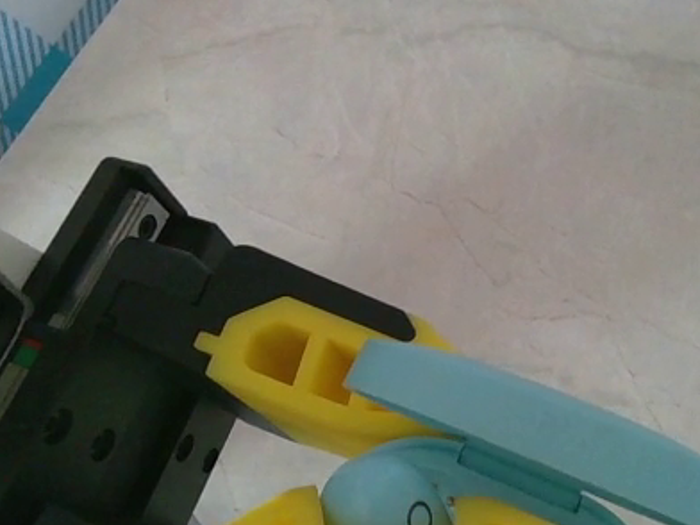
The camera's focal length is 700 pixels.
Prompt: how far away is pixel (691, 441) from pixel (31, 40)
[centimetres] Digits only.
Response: 60.4

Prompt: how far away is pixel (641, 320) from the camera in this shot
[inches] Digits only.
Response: 13.2

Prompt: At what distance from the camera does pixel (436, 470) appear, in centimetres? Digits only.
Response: 11.9

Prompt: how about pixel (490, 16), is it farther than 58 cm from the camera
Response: no

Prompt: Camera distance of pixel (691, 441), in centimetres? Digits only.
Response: 31.1

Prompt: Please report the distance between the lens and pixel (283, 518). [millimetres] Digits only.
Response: 82

